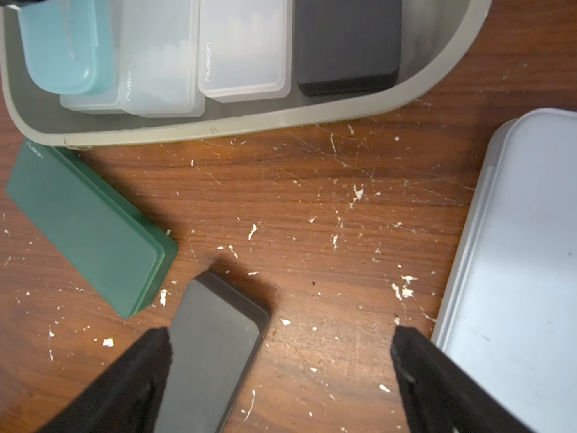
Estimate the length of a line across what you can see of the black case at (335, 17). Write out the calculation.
Actual size ≈ 6.4 cm
Edge pixels: (295, 17), (400, 18)
Size in pixels = √((400 - 295)² + (18 - 17)²) = 105 px
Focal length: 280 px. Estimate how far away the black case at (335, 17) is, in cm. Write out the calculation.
Distance = focal length × actual size / size in pixels = 280 × 6.4 / 105 = 17.1 cm
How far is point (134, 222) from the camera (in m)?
0.24
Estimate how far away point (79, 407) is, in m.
0.06
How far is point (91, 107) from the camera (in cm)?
24.4
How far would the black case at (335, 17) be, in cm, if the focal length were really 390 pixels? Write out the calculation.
Distance = focal length × actual size / size in pixels = 390 × 6.4 / 105 = 23.8 cm
